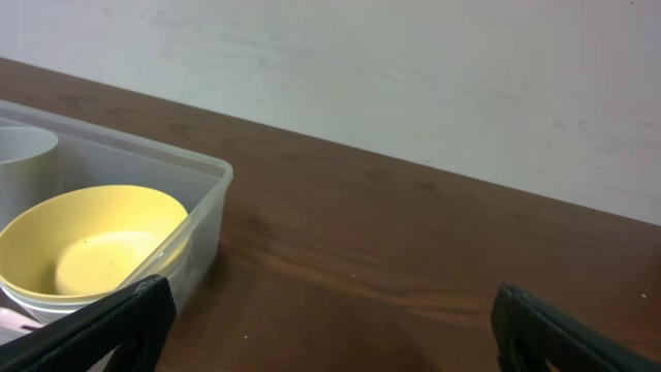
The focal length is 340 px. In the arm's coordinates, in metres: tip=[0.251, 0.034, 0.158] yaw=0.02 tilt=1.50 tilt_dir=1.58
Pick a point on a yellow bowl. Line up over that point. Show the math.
Yellow bowl: at (94, 243)
Going straight down, the gripper lands: below the picture
Offset right in the picture ≈ -0.169 m
Offset up in the picture ≈ 0.138 m
Picture right, in the arm's axes = (cos(yaw), sin(yaw)) = (cos(0.02), sin(0.02)) = (1.000, 0.020)
Picture up, in the arm's axes = (-sin(yaw), cos(yaw)) = (-0.020, 1.000)
Move = offset right × picture right + offset up × picture up = -0.169 × (1.000, 0.020) + 0.138 × (-0.020, 1.000) = (-0.172, 0.135) m
New position = tip + move = (0.251, 0.034) + (-0.172, 0.135) = (0.079, 0.169) m
Distance to move = √((-0.172)² + 0.135²) = 0.219 m
Lined up to begin with (within 0.02 m)? 0.219 ≥ 0.02, so no
